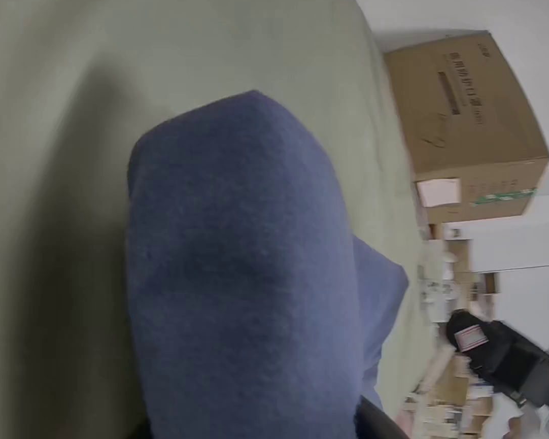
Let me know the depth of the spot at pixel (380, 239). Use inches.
Roughly 13.1 inches
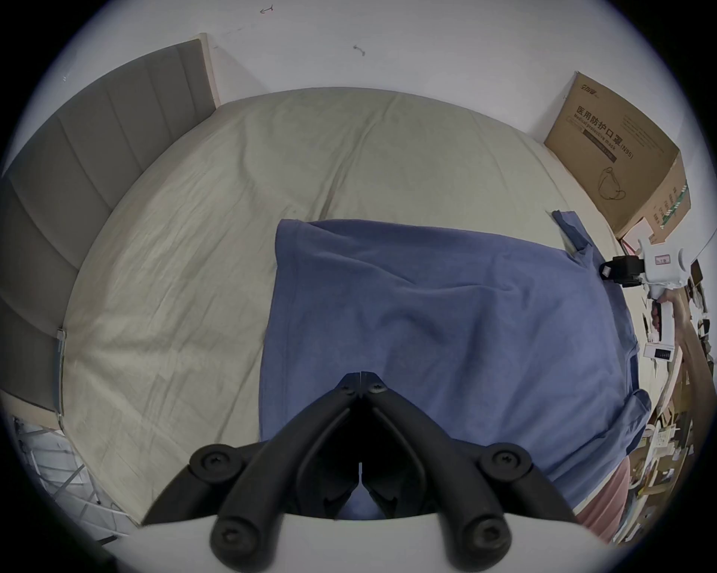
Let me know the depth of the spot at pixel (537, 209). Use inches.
Roughly 10.8 inches
